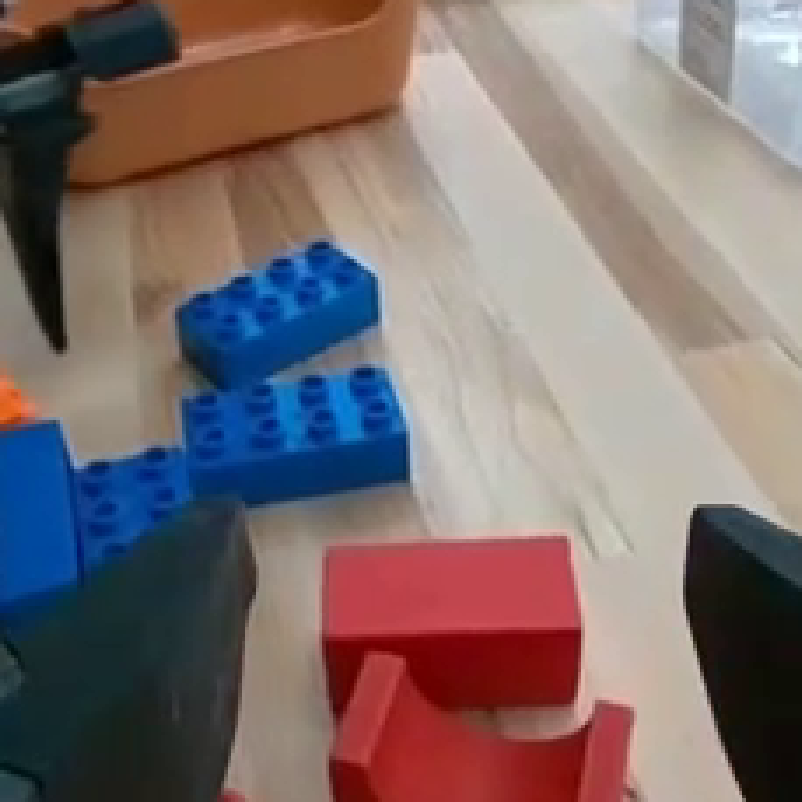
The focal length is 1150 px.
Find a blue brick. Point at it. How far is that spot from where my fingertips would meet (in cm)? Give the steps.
Where the fingertips would meet: at (493, 555), depth ≈ 10.9 cm
Blue brick: at (299, 306), depth ≈ 38.5 cm
Ahead = object depth − fingertip depth = 38.5 − 10.9 = 27.6 cm
Right of the fingertips ≈ -3.8 cm
Down from the fingertips ≈ -3.6 cm
Straight-line distance = √(ahead² + right² + down²) = √(27.6² + (-3.8)² + (-3.6)²) = 28.1 cm
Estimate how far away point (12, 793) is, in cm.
5.7
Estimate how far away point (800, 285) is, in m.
0.41
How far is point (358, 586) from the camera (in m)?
0.27
